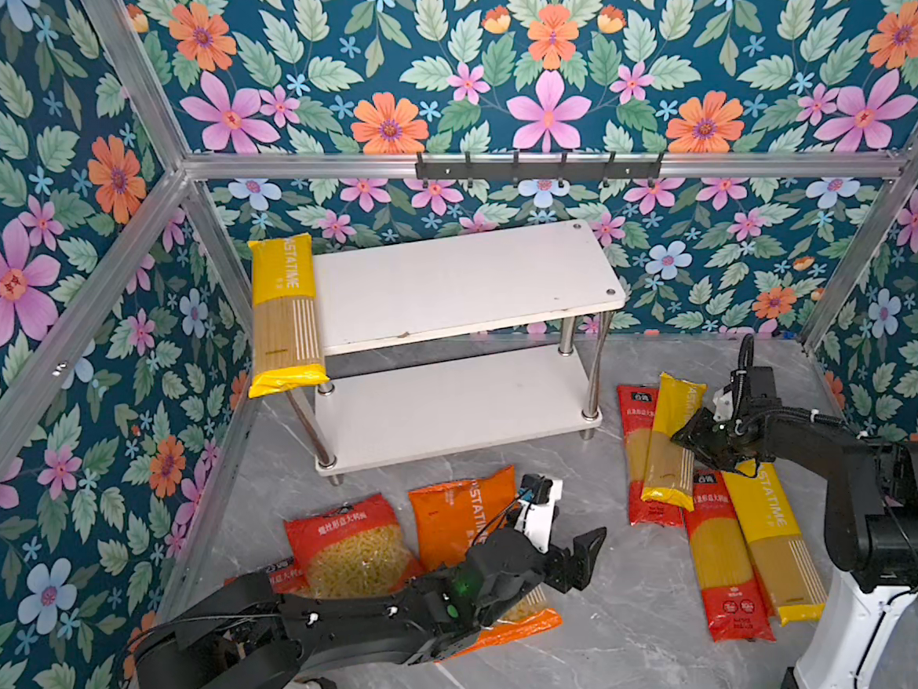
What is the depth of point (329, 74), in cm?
84.9
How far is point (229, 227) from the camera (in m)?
1.06
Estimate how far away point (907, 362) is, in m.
0.98
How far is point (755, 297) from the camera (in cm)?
118.9
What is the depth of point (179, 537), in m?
0.99
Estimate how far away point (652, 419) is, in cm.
106.2
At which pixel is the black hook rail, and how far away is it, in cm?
(468, 170), 93.3 cm
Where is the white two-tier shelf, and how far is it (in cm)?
(496, 336), 126.7 cm
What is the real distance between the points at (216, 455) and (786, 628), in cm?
103.0
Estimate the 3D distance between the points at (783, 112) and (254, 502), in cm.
107.9
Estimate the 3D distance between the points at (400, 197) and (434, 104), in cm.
18.0
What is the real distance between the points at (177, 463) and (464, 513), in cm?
50.7
